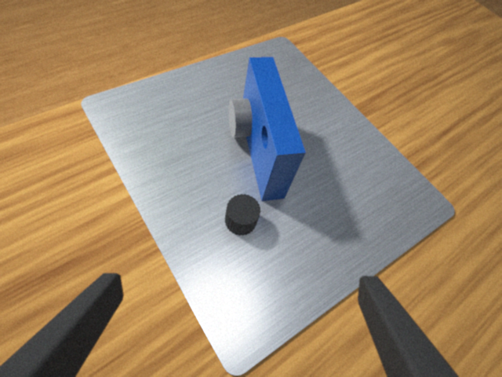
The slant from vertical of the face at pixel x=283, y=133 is 90°.
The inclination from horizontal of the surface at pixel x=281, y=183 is 90°.
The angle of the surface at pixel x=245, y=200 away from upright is 90°.
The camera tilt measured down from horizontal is 59°.
